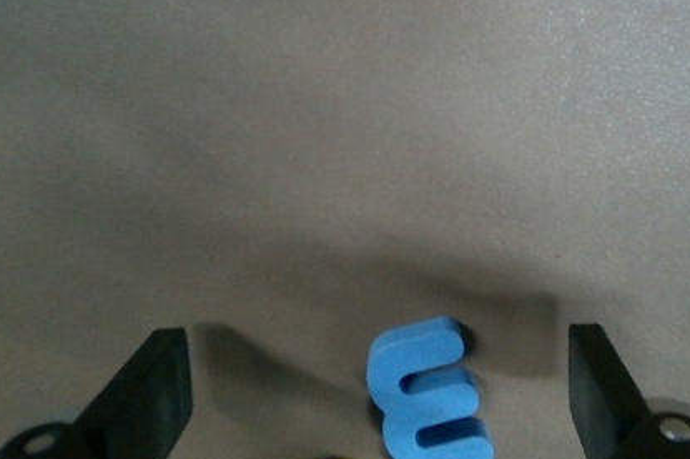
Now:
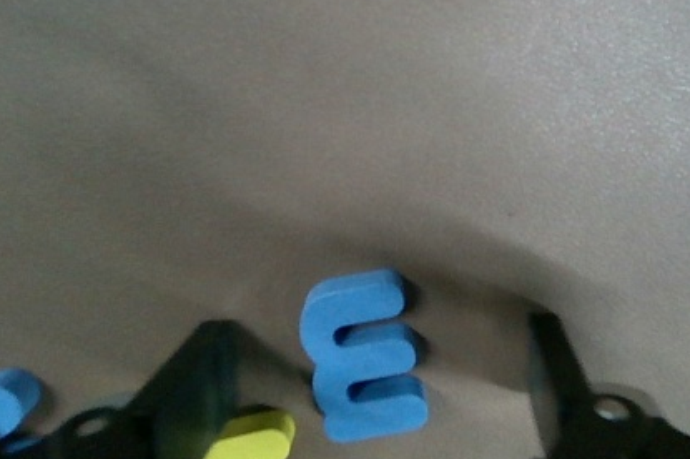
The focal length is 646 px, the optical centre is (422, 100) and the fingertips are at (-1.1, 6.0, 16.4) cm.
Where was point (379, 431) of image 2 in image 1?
out of view
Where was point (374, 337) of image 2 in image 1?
[438, 383]
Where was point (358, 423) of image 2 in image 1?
out of view
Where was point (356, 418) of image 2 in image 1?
out of view
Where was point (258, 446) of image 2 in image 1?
out of view
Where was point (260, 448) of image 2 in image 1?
out of view
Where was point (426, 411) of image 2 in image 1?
[491, 452]
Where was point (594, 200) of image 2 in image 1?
[635, 237]
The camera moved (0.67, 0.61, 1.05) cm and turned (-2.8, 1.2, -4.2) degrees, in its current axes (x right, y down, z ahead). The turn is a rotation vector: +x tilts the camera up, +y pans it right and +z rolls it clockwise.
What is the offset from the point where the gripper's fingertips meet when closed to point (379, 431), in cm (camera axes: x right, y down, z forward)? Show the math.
Match in image 1: out of view, so can't triangulate
Depth by eye ≈ 14.5 cm
Right of the camera = (x - centre x) * depth / focal length = (379 - 422) * 14.5 / 646 = -1.0 cm
Down from the camera = (y - centre y) * depth / focal length = (431 - 100) * 14.5 / 646 = 7.4 cm
From the fingertips = (right, down, depth) - fingertips = (-1.0, 7.4, 14.5) - (-1.1, 6.0, 16.4) = (0.1, 1.4, -1.9) cm
Is that point where the fingertips would close? maybe
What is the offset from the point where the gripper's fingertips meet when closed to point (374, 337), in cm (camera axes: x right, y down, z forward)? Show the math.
Match in image 1: (438, 383)
Lens distortion: small
Corrected for the turn = (438, 383) rotated by (2.8, -1.2, 4.2) degrees = (405, 346)
Parallax in x = 405 - 374 = 31 px
Pixels from centre = 405 - 422 = -17 px
Depth = (focal length * move right - pixels from centre * move ahead) / parallax = (646 * 0.67 - (-17) * 1.05) / 31 = (432.82 - (-17.85)) / 31 = 450.67 / 31 = 14.5 cm
Right of the camera = (x - centre x) * depth / focal length = (374 - 422) * 14.5 / 646 = -1.1 cm
Down from the camera = (y - centre y) * depth / focal length = (337 - 100) * 14.5 / 646 = 5.3 cm
From the fingertips = (right, down, depth) - fingertips = (-1.1, 5.3, 14.5) - (-1.1, 6.0, 16.4) = (0.0, -0.7, -1.9) cm
Is that point where the fingertips would close? yes
